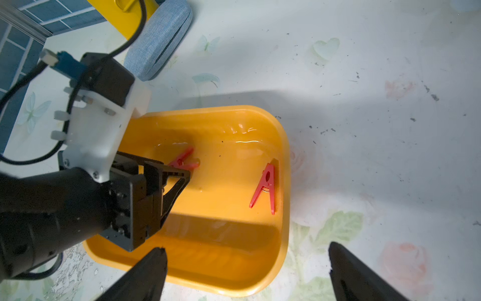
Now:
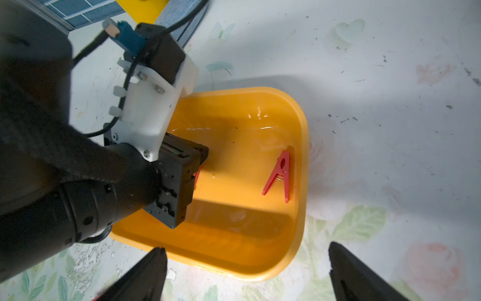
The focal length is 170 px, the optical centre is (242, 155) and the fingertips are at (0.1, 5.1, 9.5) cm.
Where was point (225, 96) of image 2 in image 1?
[208, 114]
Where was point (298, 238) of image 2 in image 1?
[284, 247]
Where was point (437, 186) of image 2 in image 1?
[405, 191]
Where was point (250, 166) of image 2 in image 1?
[236, 178]
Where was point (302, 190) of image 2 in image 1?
[285, 201]
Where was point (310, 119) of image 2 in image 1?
[292, 131]
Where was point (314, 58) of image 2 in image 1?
[295, 73]
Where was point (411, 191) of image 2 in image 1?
[383, 195]
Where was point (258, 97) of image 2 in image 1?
[241, 115]
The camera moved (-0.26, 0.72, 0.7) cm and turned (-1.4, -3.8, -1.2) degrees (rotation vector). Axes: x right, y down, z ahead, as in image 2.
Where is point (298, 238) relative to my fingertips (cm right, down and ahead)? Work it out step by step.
In image 1: (284, 247)
Lens distortion: small
Corrected for the turn = (284, 247) rotated by (1.4, 3.8, 1.2) degrees = (294, 244)
Parallax in y = 244 - 238 = 6 px, too small to triangulate
Depth ~ 13.2 cm
Right of the camera ~ 4.4 cm
Down from the camera ~ 6.0 cm
Offset = (right, down, depth) - fingertips = (4.4, 6.0, 13.2) - (0.1, 5.1, 9.5) = (4.3, 0.9, 3.7) cm
Between the fingers? no
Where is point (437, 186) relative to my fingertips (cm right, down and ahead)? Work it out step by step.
In image 1: (405, 191)
Lens distortion: small
Corrected for the turn = (405, 191) rotated by (1.4, 3.8, 1.2) degrees = (426, 193)
Parallax in x = 426 - 437 = -11 px
Pixels from centre = 426 - 242 = 184 px
Depth = (focal length * move right - pixels from centre * move ahead) / parallax = (170 * (-0.26) - 184 * 0.7) / (-11) = (-44.2 - 128.8) / (-11) = -173 / (-11) = 15.7 cm
Right of the camera ~ 18.1 cm
Down from the camera ~ 2.6 cm
Offset = (right, down, depth) - fingertips = (18.1, 2.6, 15.7) - (0.1, 5.1, 9.5) = (18.0, -2.5, 6.2) cm
Between the fingers? no
